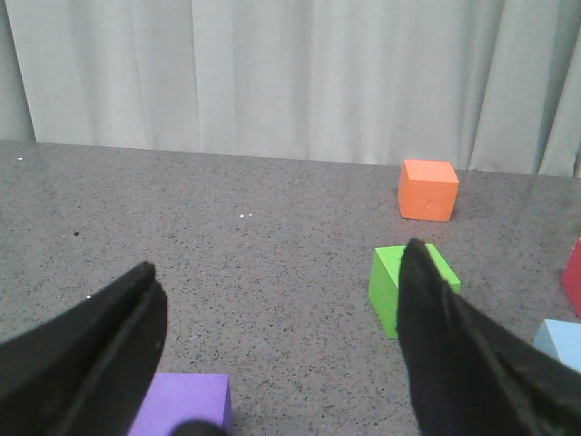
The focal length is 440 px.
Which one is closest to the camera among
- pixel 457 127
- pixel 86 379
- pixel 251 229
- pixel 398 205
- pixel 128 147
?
pixel 86 379

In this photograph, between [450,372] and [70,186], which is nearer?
[450,372]

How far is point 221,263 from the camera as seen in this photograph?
0.507 meters

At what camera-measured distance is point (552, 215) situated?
61.4 centimetres

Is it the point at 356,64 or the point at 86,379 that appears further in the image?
the point at 356,64

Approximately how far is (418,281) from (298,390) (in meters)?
0.305

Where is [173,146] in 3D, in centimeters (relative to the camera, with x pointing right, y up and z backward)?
(-20.0, 8.7, -75.9)

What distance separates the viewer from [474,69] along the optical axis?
654 mm

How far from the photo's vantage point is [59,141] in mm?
776

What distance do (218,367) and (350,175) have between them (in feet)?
1.291

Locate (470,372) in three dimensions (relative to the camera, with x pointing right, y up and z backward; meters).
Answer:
(0.032, -0.031, -0.080)

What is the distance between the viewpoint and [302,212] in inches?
23.88

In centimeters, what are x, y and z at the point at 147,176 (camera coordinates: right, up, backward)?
(-21.9, 3.2, -68.0)

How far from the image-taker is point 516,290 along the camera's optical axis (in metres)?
0.484

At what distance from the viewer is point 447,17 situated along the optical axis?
62.0cm

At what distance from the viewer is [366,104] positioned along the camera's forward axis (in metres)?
0.693

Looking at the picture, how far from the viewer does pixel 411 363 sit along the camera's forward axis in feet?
0.338

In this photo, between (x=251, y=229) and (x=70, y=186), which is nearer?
(x=251, y=229)

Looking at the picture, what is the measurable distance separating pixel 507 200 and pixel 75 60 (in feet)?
2.247

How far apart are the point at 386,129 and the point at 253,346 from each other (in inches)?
16.95

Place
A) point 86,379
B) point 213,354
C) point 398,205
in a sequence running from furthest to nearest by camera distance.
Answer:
point 398,205
point 213,354
point 86,379
